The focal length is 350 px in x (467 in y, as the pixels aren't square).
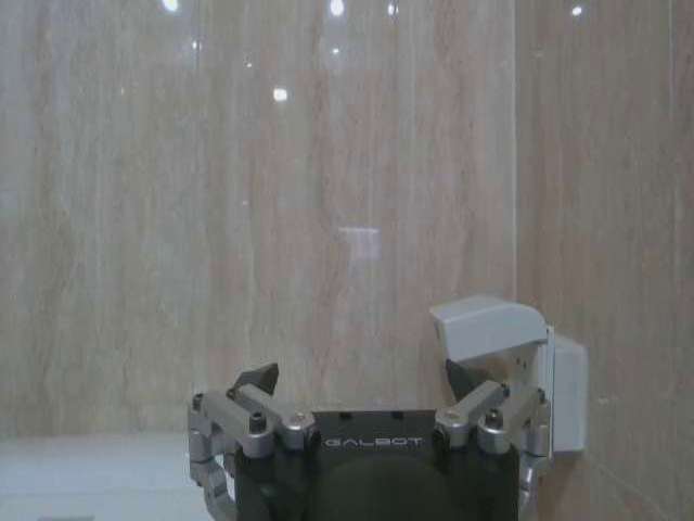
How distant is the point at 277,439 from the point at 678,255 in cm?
28.5

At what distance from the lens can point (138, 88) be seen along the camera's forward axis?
534mm

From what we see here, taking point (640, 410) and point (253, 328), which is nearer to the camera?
point (640, 410)

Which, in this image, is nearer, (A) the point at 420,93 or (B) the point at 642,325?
(B) the point at 642,325

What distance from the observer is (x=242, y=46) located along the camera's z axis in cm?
54.7

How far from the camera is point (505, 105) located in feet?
1.763

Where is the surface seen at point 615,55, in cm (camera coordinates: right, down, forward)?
(22.8, -13.8, 30.1)

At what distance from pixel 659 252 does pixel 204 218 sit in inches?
20.63

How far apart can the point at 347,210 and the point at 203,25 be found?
0.313 m

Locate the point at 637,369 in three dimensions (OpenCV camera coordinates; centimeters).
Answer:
(23.0, 6.0, 28.1)

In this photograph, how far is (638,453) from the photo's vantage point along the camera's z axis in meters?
0.280

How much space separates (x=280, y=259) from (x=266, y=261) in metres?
0.021

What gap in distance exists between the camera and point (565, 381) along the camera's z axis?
0.355m

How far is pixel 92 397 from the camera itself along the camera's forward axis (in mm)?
501

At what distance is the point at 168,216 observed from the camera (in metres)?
0.524

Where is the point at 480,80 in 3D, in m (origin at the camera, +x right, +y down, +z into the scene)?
(0.209, -0.226, 0.562)

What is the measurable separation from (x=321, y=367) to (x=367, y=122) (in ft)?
0.954

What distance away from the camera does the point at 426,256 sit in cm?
54.2

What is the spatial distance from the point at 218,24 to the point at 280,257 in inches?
11.53

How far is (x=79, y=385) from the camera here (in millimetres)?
501
